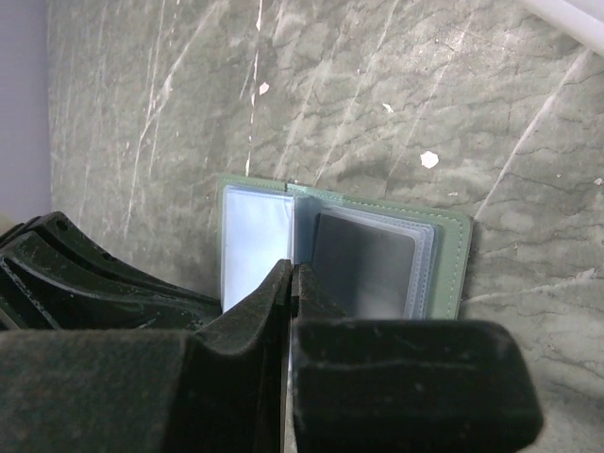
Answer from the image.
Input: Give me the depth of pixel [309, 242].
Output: The depth is 18.8 cm.
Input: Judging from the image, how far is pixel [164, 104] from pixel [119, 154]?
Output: Somewhere around 10.9 cm.
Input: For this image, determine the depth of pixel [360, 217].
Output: The camera is 16.7 cm from pixel [360, 217].
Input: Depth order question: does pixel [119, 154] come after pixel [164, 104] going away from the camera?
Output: Yes.
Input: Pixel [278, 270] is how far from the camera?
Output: I'd estimate 13.4 cm.
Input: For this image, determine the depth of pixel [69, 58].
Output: Estimated at 47.0 cm.
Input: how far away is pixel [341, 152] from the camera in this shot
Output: The camera is 17.8 cm from pixel [341, 152].
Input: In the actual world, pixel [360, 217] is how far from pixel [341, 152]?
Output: Estimated: 3.4 cm.
